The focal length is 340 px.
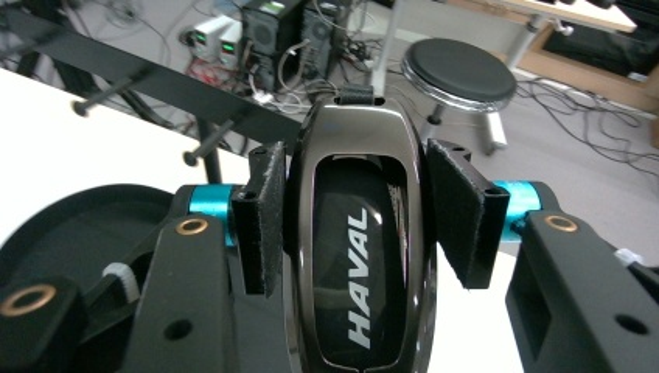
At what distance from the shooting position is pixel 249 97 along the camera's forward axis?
4.826ft

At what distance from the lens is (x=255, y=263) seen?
0.265 feet

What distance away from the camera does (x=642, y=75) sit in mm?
1921

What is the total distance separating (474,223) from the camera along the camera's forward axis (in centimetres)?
8.0

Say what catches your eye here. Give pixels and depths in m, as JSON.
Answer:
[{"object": "key fob", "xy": [358, 249], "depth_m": 0.094}]

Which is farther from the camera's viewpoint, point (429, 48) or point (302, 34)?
point (302, 34)

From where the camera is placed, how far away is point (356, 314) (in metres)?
0.090

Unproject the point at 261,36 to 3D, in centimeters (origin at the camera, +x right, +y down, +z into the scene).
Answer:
(-27.4, -61.2, 137.7)

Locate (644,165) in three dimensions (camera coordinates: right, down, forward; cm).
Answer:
(157.5, -10.3, 167.7)

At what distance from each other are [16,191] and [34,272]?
0.103 m

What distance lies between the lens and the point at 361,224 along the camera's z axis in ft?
0.315

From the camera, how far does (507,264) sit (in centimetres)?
37.6

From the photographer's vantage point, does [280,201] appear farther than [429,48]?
No

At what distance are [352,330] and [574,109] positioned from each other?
2.372m

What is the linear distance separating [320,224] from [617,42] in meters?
2.559

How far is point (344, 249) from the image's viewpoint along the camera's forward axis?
94 millimetres

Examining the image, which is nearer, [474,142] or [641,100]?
[474,142]

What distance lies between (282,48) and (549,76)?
5.718ft
